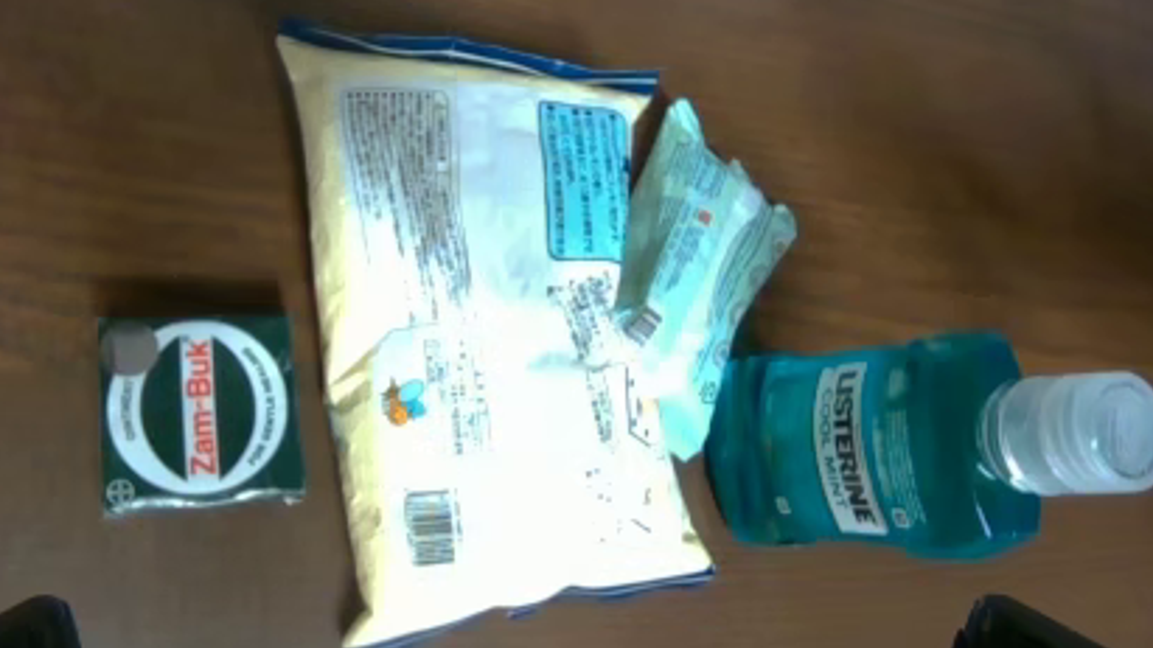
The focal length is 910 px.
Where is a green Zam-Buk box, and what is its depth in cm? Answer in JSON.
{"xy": [200, 374], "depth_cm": 29.3}
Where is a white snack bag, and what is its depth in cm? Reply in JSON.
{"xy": [492, 410], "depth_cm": 30.8}
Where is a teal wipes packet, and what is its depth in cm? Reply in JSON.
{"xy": [711, 234], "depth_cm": 36.0}
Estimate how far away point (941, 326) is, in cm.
43.8
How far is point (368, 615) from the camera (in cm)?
30.1
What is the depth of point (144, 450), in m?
0.283
